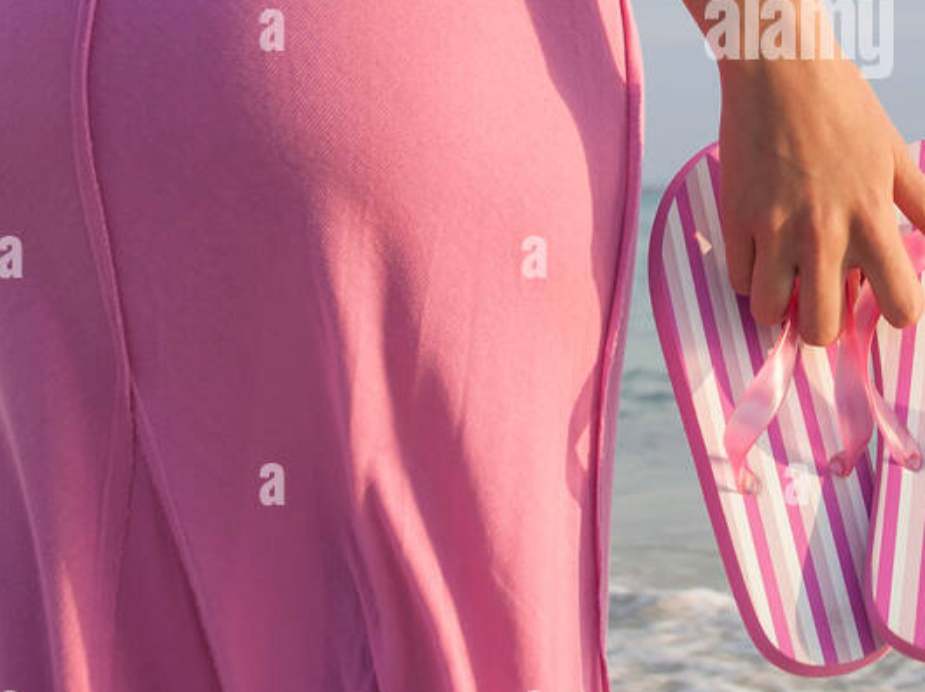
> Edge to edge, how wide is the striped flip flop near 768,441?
Roughly 8.0 cm.
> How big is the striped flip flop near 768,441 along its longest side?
Roughly 24.0 cm.
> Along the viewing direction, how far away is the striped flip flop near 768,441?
Roughly 117.3 cm.
